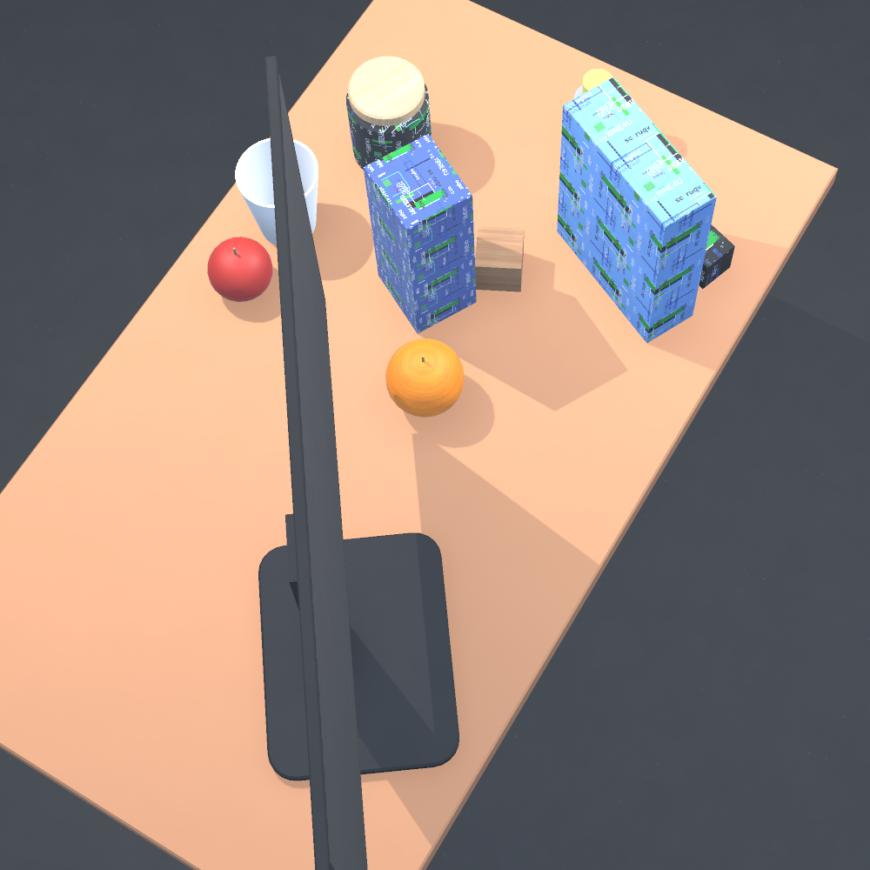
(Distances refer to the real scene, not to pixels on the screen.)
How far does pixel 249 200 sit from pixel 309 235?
0.281 metres

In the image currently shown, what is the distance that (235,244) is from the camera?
1663 millimetres

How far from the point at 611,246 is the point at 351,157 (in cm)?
31.9

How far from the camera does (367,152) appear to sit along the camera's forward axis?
171.5 centimetres

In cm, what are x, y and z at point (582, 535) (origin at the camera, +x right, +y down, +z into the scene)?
(13.7, 9.3, 158.5)

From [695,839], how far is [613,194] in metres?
0.999

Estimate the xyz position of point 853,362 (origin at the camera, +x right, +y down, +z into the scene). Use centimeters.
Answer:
(60.4, -10.5, 246.2)

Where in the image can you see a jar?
(386, 107)

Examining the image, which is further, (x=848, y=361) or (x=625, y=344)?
(x=848, y=361)

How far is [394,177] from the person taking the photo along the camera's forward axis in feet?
5.005

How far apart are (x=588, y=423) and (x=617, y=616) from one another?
0.738 m

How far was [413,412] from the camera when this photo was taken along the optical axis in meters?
1.608

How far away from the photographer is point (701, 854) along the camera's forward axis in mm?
2179

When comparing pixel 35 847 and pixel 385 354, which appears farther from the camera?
pixel 35 847

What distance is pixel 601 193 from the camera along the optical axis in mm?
1558

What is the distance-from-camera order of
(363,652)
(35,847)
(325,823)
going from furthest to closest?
(35,847) > (363,652) > (325,823)

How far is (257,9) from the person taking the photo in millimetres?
2771

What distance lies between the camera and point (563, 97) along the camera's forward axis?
179.1 centimetres
